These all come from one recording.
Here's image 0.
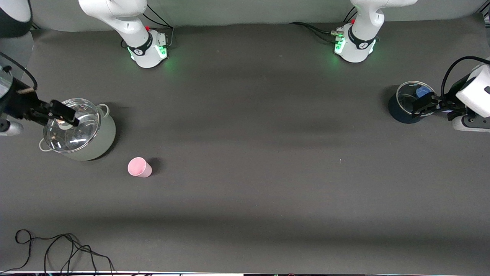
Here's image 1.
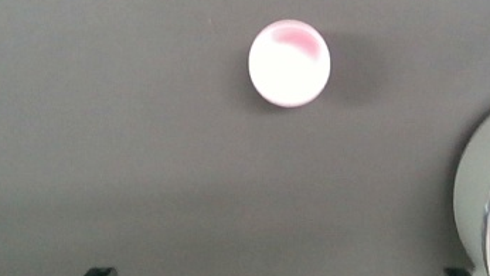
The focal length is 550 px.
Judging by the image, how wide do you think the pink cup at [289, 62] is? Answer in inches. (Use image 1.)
3.1 inches
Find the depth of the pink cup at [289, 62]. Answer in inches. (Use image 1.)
20.9 inches
